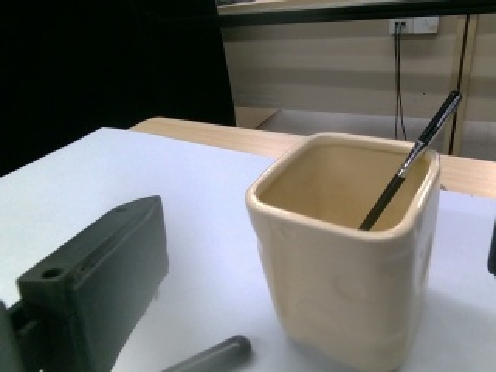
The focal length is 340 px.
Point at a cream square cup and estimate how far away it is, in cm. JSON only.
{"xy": [346, 275], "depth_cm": 14.4}
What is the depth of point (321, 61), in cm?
149.1
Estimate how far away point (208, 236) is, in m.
0.31
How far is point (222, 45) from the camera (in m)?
1.29
